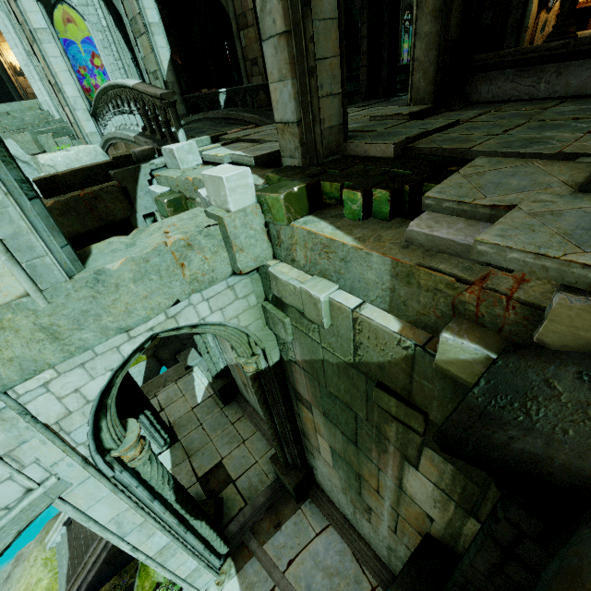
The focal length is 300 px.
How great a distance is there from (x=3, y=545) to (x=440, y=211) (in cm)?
583

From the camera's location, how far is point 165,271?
334 cm

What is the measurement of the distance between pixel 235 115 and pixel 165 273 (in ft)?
28.9

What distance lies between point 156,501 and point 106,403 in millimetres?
2362

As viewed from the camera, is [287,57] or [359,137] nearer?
[287,57]

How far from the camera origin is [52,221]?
2670mm

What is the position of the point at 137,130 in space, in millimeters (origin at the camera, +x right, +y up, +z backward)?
(-4660, 4850, -8695)

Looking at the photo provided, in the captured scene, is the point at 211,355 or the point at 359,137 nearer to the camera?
the point at 359,137

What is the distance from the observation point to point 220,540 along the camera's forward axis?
6777 millimetres

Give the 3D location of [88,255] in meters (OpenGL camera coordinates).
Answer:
(-2.30, 0.44, -3.27)

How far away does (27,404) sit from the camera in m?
3.01

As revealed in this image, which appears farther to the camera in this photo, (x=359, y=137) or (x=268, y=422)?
(x=268, y=422)

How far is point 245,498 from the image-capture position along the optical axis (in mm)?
8078

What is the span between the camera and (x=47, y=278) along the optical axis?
2.71 meters

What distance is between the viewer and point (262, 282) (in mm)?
4352

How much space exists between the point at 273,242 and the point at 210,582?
7.91 m

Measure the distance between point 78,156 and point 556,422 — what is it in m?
16.3

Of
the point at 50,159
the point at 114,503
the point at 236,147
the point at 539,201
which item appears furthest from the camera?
the point at 50,159

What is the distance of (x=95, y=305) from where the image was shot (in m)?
3.00

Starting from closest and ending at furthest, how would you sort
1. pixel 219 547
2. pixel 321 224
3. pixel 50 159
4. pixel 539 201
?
pixel 539 201 → pixel 321 224 → pixel 219 547 → pixel 50 159

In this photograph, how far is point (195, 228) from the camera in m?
3.48

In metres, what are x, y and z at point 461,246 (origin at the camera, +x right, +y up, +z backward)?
(1.24, 0.37, -2.22)

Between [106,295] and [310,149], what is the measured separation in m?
3.18
